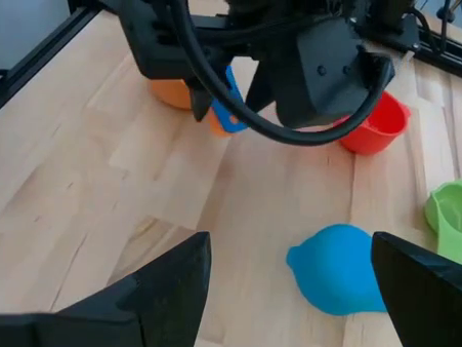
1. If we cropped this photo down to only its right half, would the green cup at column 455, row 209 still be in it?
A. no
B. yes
B
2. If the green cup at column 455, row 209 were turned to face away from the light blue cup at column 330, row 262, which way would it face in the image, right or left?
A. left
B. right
B
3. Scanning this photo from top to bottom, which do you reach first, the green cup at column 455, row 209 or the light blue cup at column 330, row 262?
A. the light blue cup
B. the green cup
B
